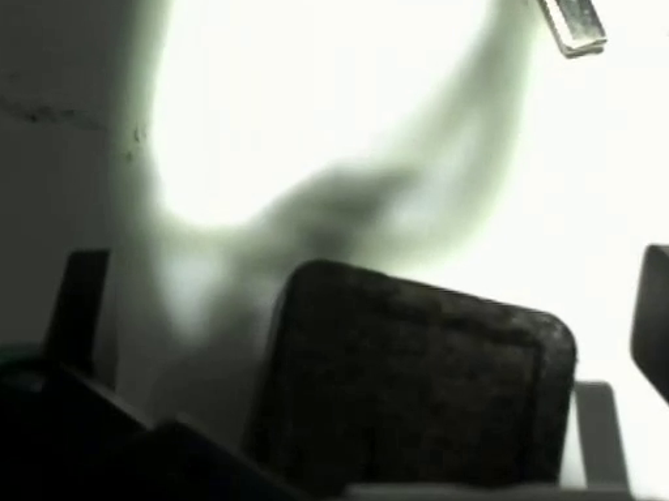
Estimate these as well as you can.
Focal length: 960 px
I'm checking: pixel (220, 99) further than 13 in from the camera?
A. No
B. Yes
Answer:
A. No
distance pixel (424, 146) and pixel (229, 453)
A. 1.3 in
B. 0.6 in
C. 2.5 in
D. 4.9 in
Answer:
D. 4.9 in
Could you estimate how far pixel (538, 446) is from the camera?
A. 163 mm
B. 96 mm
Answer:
A. 163 mm
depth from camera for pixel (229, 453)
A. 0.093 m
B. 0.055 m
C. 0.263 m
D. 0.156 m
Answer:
A. 0.093 m
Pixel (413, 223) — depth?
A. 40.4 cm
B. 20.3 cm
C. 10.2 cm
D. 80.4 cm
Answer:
B. 20.3 cm
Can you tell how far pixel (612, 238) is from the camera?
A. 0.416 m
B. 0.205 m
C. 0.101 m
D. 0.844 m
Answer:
B. 0.205 m
